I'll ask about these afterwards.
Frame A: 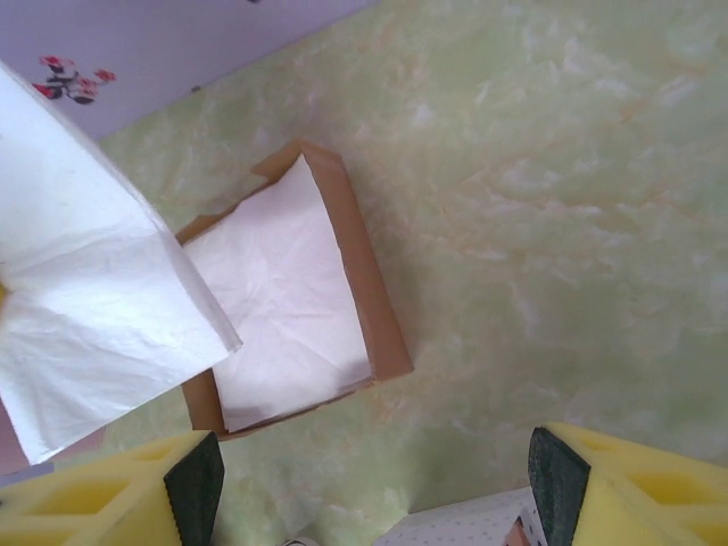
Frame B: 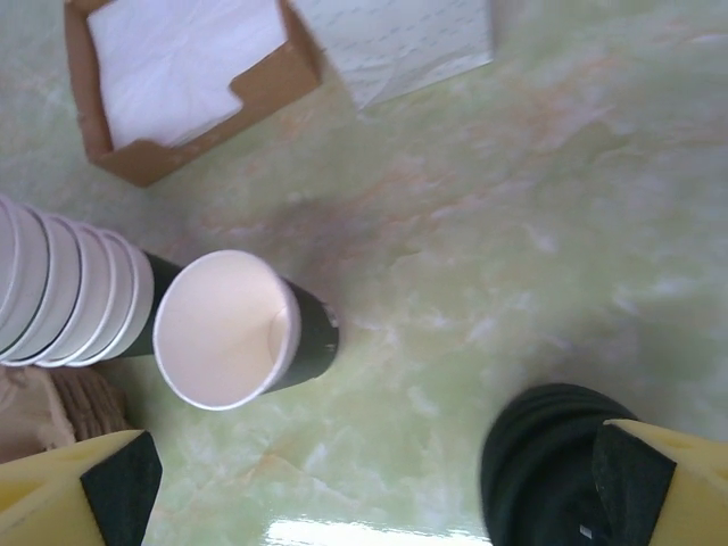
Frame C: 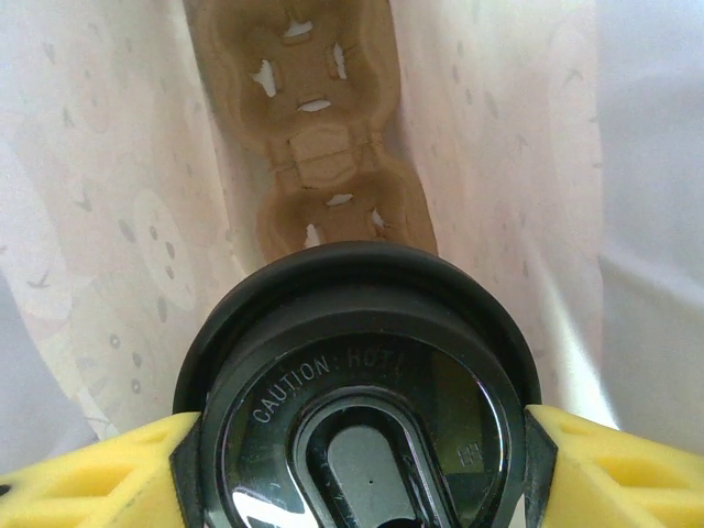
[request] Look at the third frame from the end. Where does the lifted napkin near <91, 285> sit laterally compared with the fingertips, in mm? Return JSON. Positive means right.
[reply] {"right_mm": -157}
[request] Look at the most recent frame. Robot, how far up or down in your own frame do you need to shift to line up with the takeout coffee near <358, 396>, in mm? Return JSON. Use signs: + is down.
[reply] {"down_mm": -16}
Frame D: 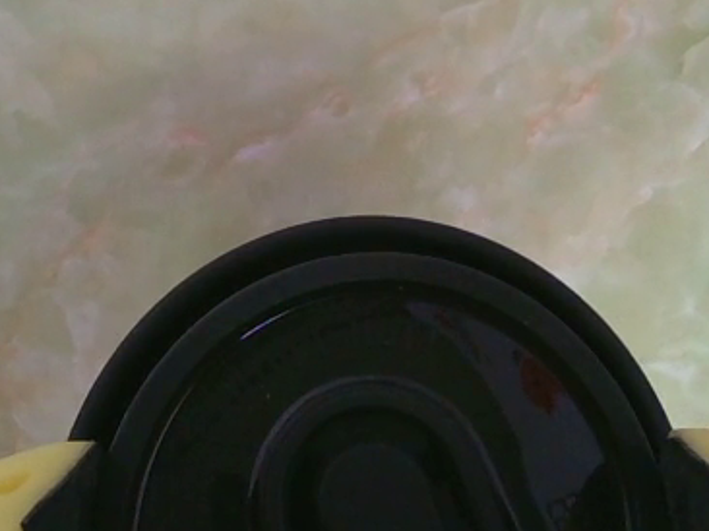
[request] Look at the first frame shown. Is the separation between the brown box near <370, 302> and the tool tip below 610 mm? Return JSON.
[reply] {"result": true}
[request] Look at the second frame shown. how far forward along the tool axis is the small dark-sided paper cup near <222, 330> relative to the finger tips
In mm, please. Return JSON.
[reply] {"result_mm": 187}
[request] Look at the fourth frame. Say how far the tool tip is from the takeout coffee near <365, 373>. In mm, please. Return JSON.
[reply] {"result_mm": 13}
